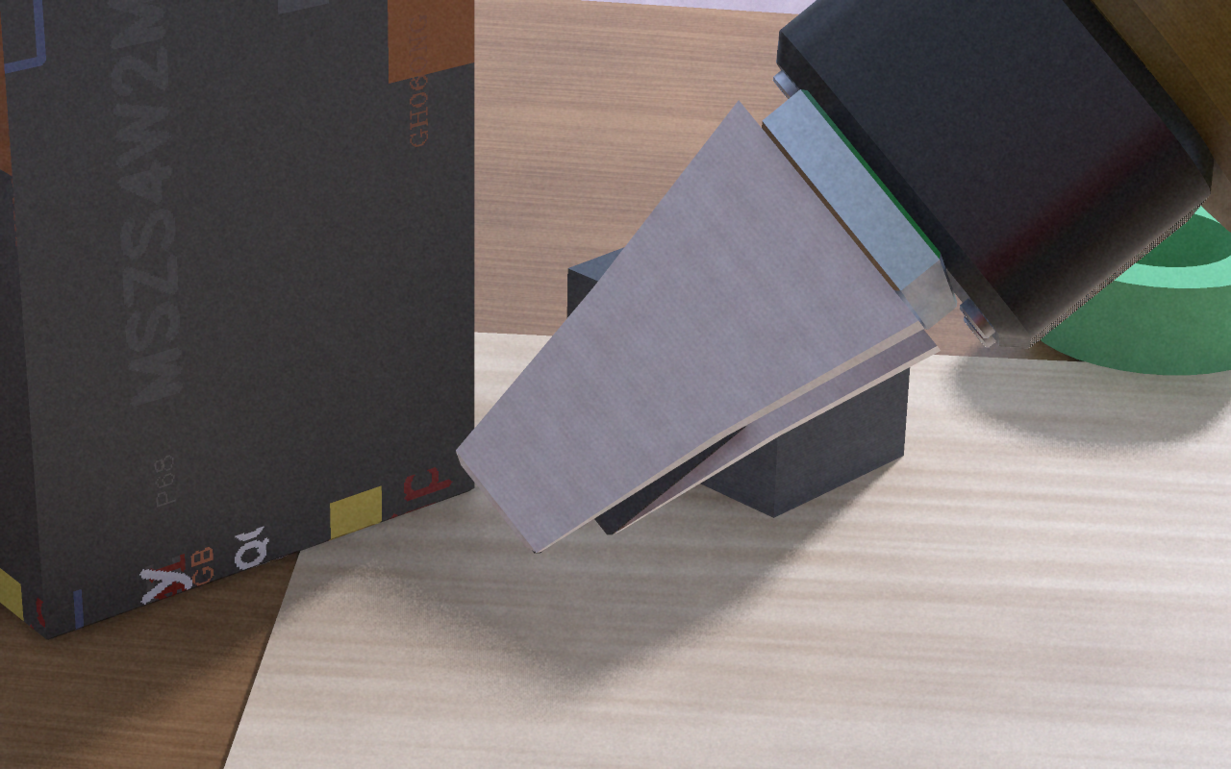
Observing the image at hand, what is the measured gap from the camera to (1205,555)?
519mm

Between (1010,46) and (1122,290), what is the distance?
0.269 meters

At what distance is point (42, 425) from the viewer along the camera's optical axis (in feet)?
1.533

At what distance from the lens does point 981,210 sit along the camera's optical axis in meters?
0.318

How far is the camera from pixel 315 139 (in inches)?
19.00

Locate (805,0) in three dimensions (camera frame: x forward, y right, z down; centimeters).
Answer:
(322.0, 20.9, -42.2)

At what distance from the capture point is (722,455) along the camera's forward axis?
38.4 centimetres

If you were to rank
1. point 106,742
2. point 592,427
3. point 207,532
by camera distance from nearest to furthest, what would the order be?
point 592,427, point 106,742, point 207,532

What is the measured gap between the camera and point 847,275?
0.299 meters

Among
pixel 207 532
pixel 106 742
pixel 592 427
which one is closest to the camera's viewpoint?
pixel 592 427

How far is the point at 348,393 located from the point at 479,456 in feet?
0.617

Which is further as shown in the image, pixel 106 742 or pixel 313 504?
pixel 313 504

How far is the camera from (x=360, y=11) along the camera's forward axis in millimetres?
479

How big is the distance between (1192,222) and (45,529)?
0.261 m

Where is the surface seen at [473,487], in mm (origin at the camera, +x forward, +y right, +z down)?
(534, -26, 19)

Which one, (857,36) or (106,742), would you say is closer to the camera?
(857,36)

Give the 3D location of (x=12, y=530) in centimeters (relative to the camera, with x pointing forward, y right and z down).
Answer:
(48.1, -9.9, 2.4)

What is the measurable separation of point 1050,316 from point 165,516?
208mm

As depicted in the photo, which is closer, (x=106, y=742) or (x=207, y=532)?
(x=106, y=742)

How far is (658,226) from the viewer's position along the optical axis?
1.003 feet

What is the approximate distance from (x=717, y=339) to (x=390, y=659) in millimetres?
188

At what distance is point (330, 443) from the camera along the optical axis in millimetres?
508

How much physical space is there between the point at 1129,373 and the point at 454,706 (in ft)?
0.599
